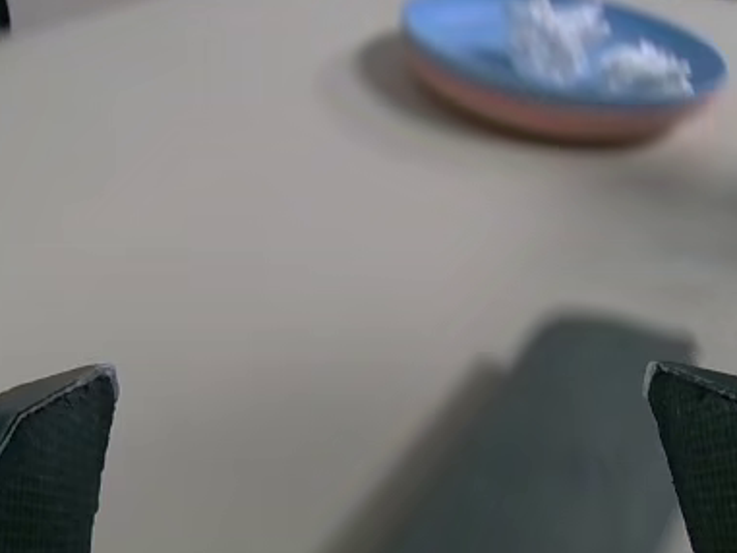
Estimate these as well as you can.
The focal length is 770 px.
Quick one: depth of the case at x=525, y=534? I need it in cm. From the viewpoint of this photo, the case at x=525, y=534 is 17.7 centimetres away.
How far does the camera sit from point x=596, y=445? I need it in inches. Along the camera's viewing axis, point x=596, y=445 is 8.0 inches out.
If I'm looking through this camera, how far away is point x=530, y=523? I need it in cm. Point x=530, y=523 lies at roughly 18.1 centimetres from the camera.
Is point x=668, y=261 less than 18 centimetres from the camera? No.
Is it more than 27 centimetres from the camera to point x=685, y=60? Yes.
